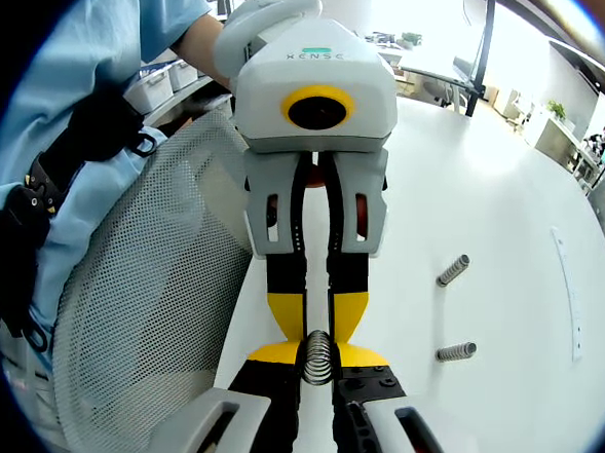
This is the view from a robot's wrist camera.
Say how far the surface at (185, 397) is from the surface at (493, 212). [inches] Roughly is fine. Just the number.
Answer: 21
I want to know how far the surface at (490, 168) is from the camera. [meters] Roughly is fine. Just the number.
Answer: 0.34
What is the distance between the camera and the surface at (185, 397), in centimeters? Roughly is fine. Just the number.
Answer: 16
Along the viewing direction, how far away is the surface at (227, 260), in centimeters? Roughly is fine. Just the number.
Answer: 28
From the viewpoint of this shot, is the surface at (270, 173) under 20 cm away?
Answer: Yes.
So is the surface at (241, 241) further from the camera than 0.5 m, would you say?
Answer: No.
